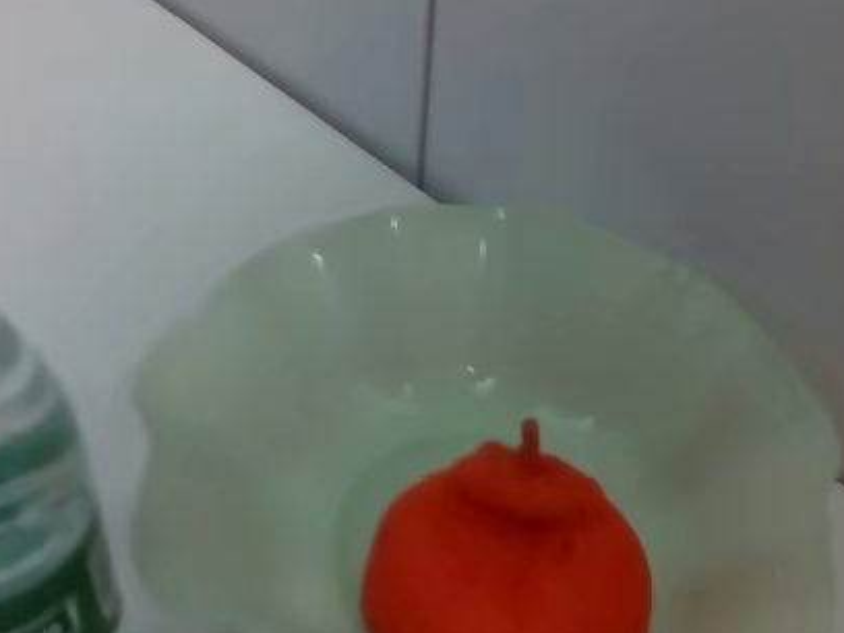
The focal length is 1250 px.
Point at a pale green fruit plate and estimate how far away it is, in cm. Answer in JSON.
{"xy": [392, 340], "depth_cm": 44.8}
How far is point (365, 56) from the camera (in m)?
0.520
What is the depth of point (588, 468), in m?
0.440
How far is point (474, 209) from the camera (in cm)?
44.7
